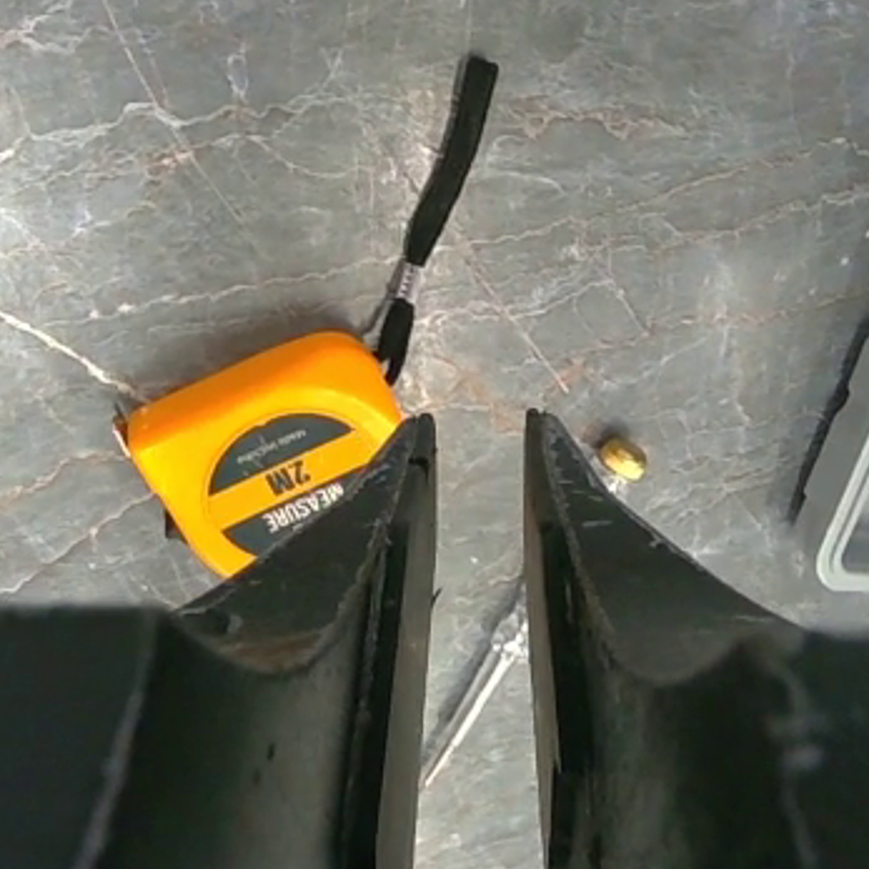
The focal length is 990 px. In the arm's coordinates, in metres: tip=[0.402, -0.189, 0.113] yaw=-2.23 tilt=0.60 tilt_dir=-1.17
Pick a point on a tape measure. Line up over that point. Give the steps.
Tape measure: pixel (256, 449)
Where the gripper would land: (350, 261)
Gap right in the picture ≈ -0.027 m
Gap up in the picture ≈ -0.037 m
Picture right, in the arm's axes = (cos(yaw), sin(yaw)) = (cos(-2.23), sin(-2.23)) = (-0.612, -0.790)
Picture up, in the arm's axes = (-sin(yaw), cos(yaw)) = (0.790, -0.612)
Move = gap right * picture right + gap up * picture up = -0.027 * (-0.612, -0.790) + (-0.037) * (0.790, -0.612) = (-0.013, 0.044) m
Target = tip + move = (0.402, -0.189) + (-0.013, 0.044) = (0.389, -0.145) m
Length of the move = sqrt((-0.013)^2 + 0.044^2) = 0.046 m
Already lined up (within 0.02 m)? 0.046 >= 0.02, so no
